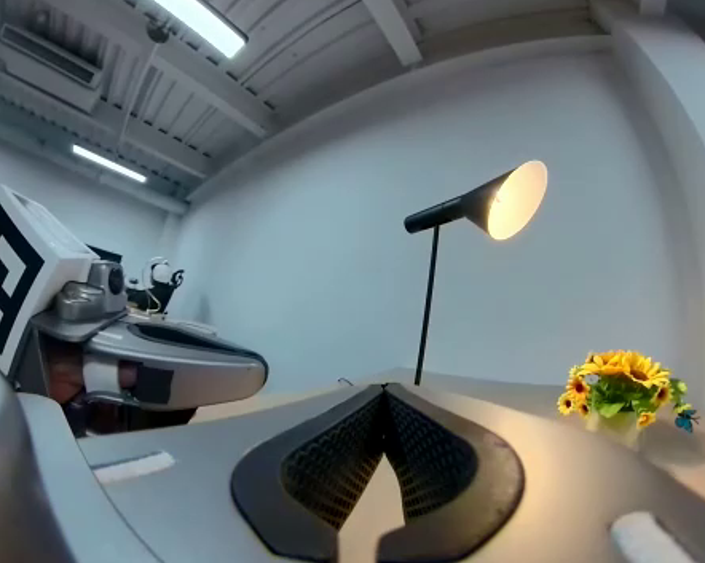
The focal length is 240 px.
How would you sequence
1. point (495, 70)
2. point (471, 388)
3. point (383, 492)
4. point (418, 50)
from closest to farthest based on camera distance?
point (383, 492), point (471, 388), point (495, 70), point (418, 50)

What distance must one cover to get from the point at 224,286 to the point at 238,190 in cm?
113.5

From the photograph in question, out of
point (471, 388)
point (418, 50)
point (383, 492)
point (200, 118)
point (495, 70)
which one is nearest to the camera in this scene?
point (383, 492)

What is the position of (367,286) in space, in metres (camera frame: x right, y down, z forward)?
(0.078, 0.025, 1.255)

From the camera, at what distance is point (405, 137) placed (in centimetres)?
131.5

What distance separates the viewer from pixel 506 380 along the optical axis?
76.6cm

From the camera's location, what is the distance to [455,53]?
1132 millimetres

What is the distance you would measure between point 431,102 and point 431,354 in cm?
150.1

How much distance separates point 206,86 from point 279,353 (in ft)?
8.138

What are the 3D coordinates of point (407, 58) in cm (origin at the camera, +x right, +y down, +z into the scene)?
(34.7, -159.0, 129.1)

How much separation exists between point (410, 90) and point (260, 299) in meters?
1.909

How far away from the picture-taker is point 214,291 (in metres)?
2.396

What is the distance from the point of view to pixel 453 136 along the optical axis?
111.9 centimetres

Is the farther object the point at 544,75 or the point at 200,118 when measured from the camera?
the point at 200,118

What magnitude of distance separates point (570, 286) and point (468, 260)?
424 mm

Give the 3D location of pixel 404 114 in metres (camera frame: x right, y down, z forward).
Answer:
(0.322, -1.118, 1.371)

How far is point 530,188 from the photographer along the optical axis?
327mm

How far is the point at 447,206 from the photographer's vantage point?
0.444 m

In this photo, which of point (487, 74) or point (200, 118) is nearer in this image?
point (487, 74)

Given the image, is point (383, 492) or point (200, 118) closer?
point (383, 492)

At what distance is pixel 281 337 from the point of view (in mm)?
1594

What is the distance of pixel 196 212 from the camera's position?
3.438 m

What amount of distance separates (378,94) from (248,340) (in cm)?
216.9
